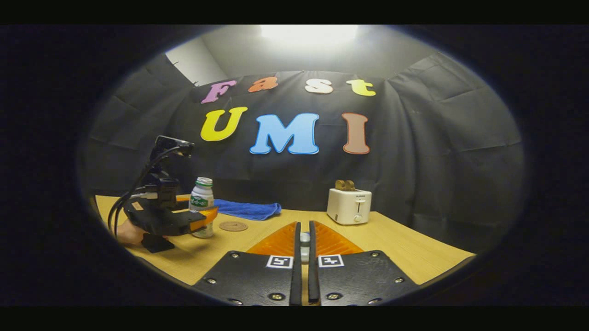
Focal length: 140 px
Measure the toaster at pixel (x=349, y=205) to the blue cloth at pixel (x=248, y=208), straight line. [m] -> 0.437 m
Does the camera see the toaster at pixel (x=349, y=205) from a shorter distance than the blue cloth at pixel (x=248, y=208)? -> Yes
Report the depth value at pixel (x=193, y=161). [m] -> 0.756 m
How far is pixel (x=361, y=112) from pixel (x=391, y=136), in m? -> 0.245 m
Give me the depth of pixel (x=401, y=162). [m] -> 0.610 m
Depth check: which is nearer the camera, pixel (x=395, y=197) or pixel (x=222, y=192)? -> Pixel (x=395, y=197)
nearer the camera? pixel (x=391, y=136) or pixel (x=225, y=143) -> Pixel (x=391, y=136)
